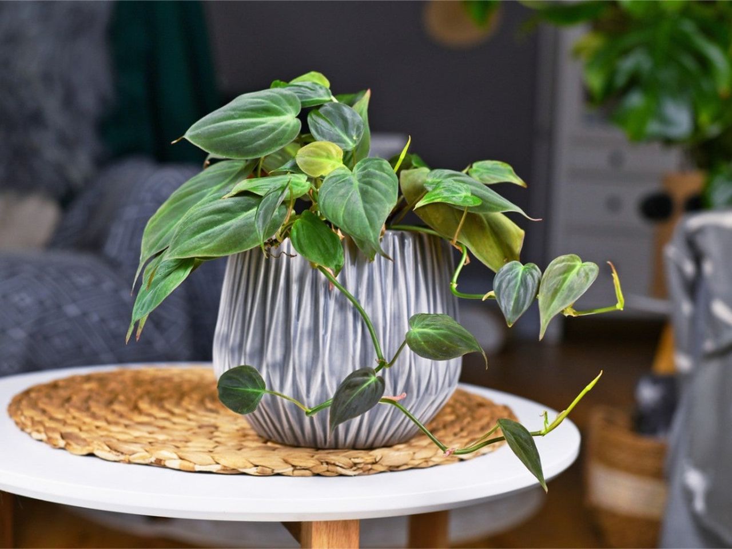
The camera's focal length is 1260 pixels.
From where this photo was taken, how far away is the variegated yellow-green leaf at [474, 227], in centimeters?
89
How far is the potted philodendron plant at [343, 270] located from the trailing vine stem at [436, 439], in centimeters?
13
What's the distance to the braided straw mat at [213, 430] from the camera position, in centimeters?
96
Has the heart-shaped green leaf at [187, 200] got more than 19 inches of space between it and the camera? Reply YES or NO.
YES
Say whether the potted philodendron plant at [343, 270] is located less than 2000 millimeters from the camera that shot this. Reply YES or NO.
YES
